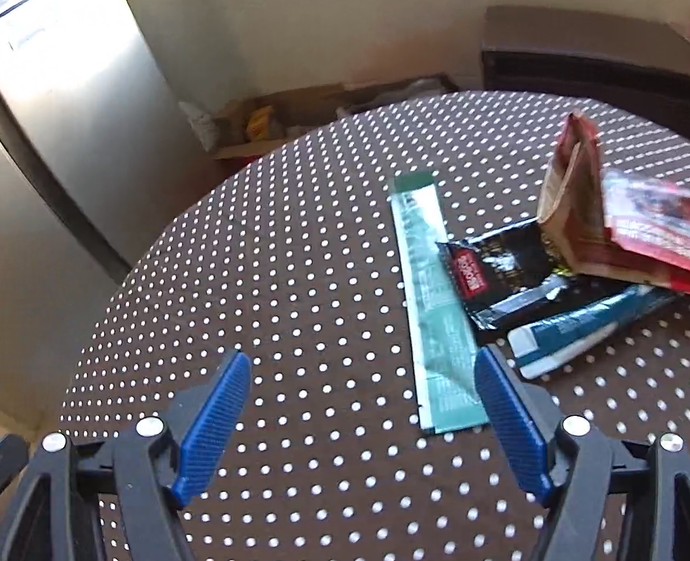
Operator: Where in the image do you see a black packet, and how far from the camera (in cm)?
Robot: <504, 271>, 16 centimeters
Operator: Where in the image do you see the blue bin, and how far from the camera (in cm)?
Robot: Not in the image.
Operator: The spot at pixel <408, 276> — depth? Roughly is fine.
Robot: 18 centimeters.
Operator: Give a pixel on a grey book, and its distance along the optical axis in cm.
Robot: Can't see any grey book.
Operator: Where in the image do you see the dotted tablecloth, and how far from the camera (in cm)?
Robot: <298, 277>, 21 centimeters
